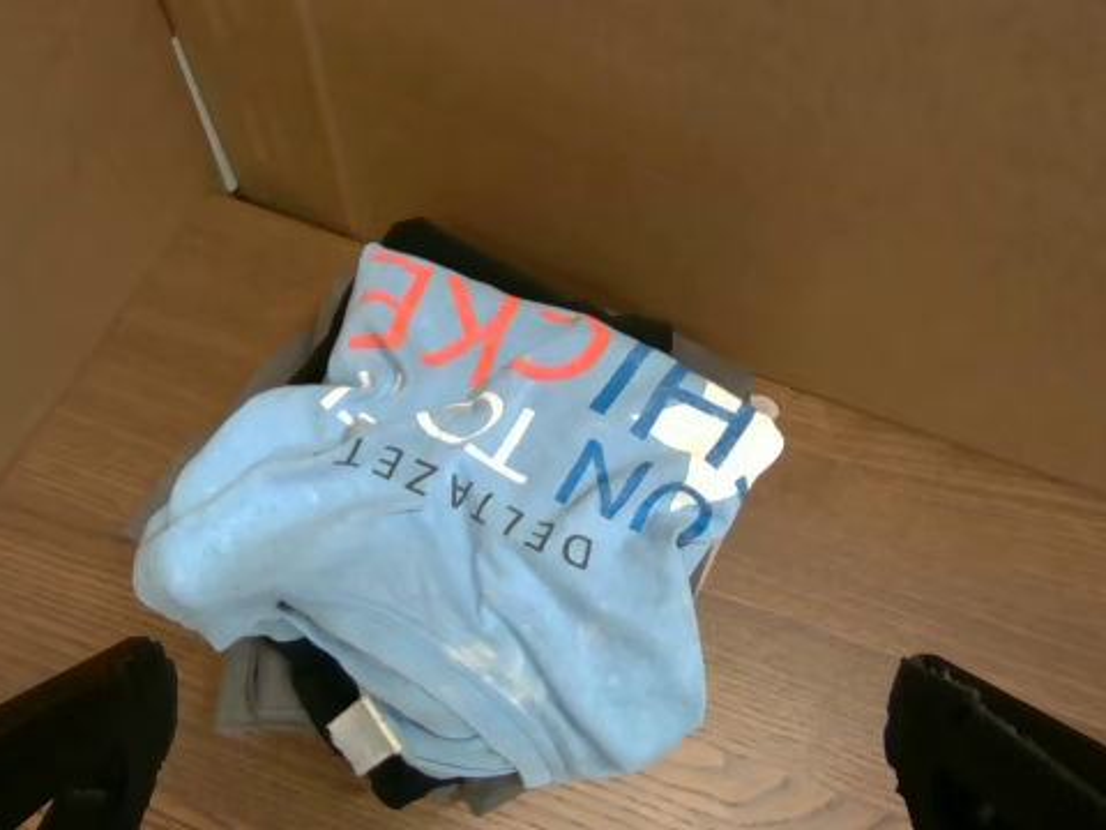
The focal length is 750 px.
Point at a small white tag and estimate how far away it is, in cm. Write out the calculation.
Position in the image: (362, 736)
Opposite edges: (345, 711), (379, 761)
Size in pixels = √((379 - 345)² + (761 - 711)²) = 60 px
Physical size ≈ 2.6 cm
Depth = focal length · physical size / size in pixels = 750 · 2.6 / 60 = 32.5 cm
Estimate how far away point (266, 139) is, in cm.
50.8
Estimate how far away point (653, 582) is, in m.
0.304
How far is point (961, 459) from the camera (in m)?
0.533
